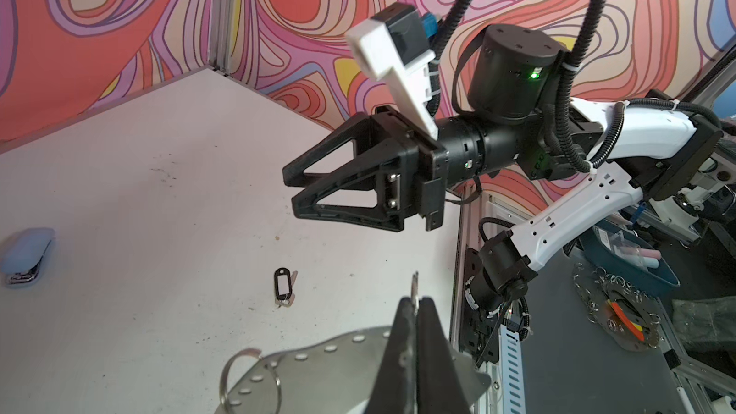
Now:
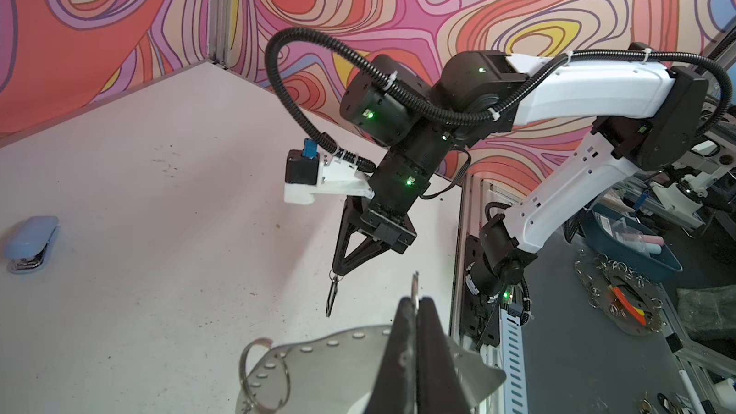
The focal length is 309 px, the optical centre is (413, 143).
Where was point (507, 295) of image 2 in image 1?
[507, 310]
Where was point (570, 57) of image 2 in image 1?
moved
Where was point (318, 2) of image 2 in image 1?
[320, 12]
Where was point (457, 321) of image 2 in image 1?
[457, 335]
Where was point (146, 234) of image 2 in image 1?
[143, 246]
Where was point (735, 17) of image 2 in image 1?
[734, 37]
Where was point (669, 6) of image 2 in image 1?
[669, 25]
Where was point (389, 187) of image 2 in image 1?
moved
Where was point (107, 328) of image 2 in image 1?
[102, 344]
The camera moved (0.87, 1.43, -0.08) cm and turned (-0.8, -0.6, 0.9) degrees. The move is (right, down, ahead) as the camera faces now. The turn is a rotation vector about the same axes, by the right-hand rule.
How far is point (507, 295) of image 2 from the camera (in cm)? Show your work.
In image 1: (507, 310)
Lens distortion: small, but non-square pixels can throw off triangulation
Depth: about 58.3 cm
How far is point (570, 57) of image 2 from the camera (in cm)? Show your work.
In image 1: it moved, so can't triangulate
Depth: about 32.8 cm
